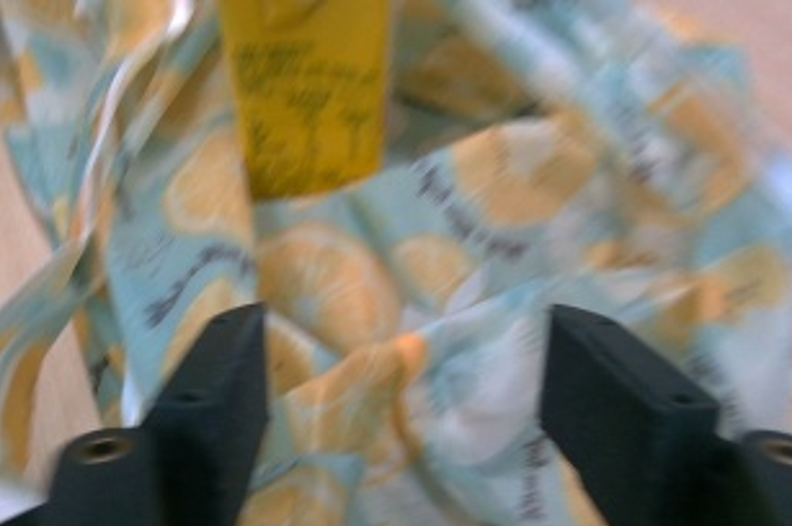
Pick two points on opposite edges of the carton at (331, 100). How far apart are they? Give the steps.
Physical span ~ 4.0 cm
Endpoints: (236, 100), (385, 100)
Apparent span = 385 - 236 = 149 px
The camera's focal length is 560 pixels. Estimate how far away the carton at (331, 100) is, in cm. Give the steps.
Depth = focal length * physical span / apparent span = 560 * 4.0 / 149 = 15.0 cm
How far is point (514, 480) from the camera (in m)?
0.13
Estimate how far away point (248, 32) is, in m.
0.14
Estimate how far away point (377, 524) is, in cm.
14.5
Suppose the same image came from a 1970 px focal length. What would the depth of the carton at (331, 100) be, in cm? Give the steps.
Depth = focal length * physical span / apparent span = 1970 * 4.0 / 149 = 52.9 cm
